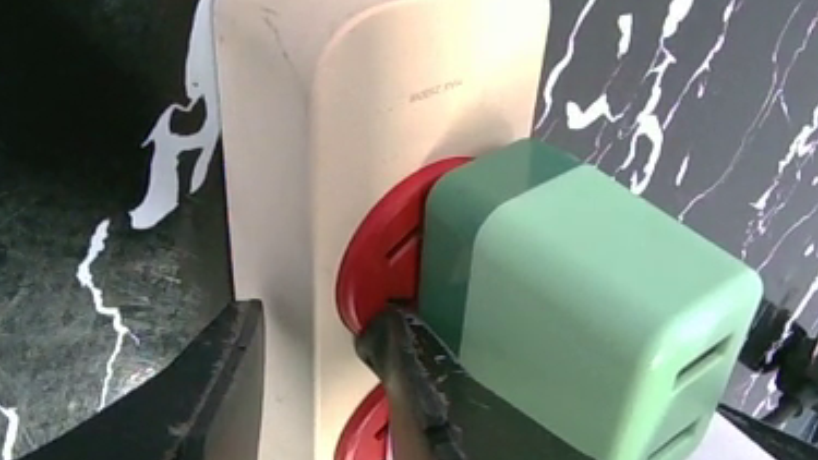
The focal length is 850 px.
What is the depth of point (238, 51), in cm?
12.7
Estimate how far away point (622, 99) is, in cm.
21.4
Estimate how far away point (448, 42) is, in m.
0.12
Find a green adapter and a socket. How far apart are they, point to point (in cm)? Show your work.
Green adapter: pixel (581, 304), depth ≈ 11.4 cm
Socket: pixel (378, 42), depth ≈ 11.8 cm
Difference across the image ≈ 4.5 cm
Depth difference = 11.8 − 11.4 = 0.4 cm
Total distance = √(difference across the image² + depth difference²) = √(4.5² + 0.4²) = 4.5 cm
